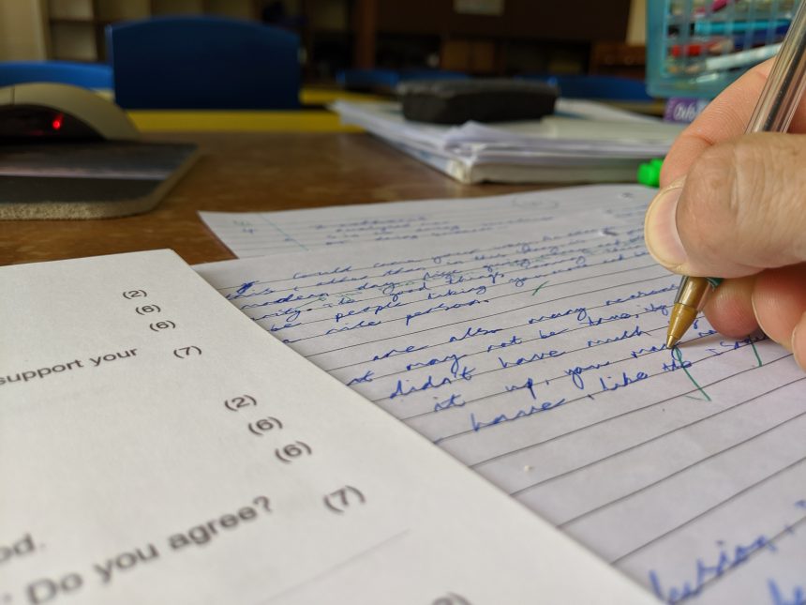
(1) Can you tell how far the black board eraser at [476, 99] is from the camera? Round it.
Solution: about 75 centimeters
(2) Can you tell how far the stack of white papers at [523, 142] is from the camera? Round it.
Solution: about 68 centimeters
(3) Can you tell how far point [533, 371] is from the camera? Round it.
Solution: about 41 centimeters
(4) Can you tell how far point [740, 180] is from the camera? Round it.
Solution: about 39 centimeters
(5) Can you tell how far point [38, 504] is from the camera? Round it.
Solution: about 34 centimeters
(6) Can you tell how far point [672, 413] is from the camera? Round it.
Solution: about 40 centimeters
